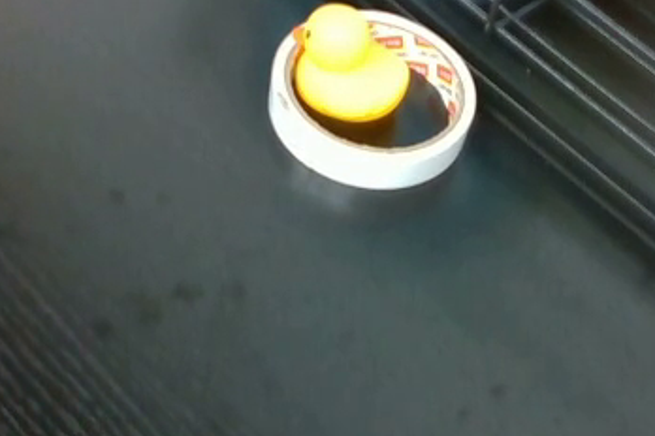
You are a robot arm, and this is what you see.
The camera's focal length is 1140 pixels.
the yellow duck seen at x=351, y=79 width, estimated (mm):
54
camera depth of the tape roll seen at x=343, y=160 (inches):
20
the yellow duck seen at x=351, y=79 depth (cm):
51
